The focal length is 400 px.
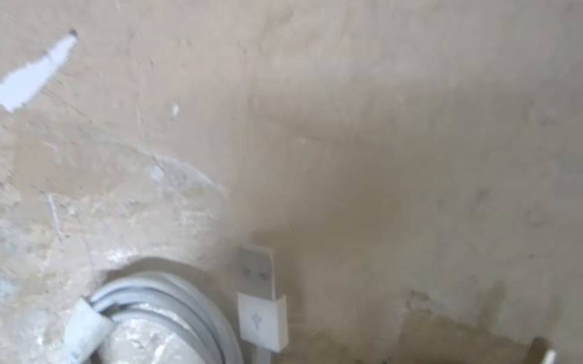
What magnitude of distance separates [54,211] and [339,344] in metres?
0.09

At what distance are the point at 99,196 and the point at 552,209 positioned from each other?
120mm

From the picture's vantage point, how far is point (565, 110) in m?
0.11

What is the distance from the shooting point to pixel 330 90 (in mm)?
111

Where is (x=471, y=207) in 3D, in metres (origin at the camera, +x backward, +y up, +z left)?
(-0.113, -0.006, -0.043)

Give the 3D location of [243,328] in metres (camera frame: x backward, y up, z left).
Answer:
(-0.119, -0.041, 0.015)

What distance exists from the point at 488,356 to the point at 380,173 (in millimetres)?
52

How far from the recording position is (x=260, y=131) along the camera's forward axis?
11.2 cm

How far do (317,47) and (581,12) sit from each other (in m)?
0.06

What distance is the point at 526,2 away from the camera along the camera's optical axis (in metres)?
0.11

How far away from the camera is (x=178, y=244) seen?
117 mm

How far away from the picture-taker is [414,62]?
11.0 centimetres

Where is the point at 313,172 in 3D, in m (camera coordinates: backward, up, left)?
(-0.113, 0.002, -0.005)

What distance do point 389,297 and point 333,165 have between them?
36 millimetres

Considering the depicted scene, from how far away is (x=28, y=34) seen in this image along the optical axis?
0.11 metres

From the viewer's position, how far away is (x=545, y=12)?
0.11 meters

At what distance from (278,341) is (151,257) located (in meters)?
0.04

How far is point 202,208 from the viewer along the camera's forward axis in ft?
0.38
